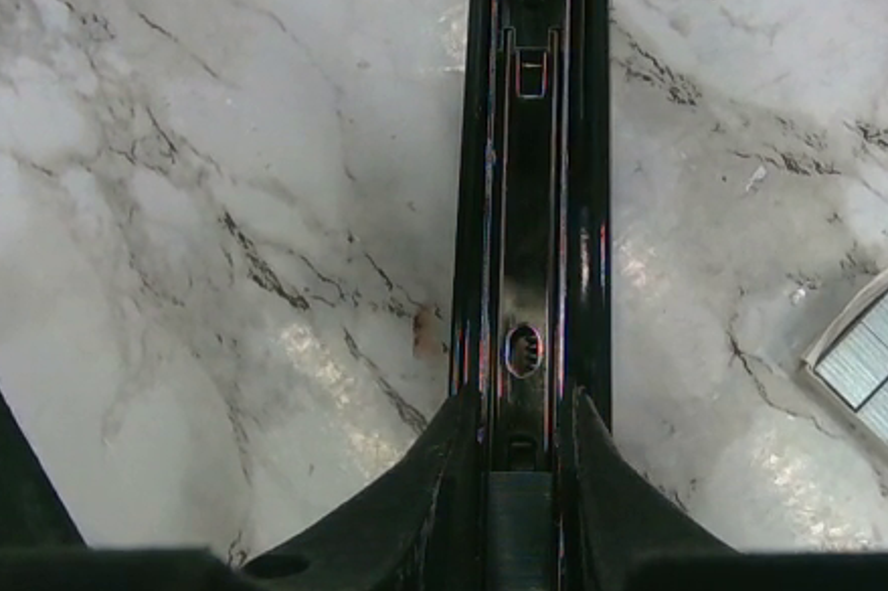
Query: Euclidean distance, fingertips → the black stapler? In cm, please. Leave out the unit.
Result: 4.3
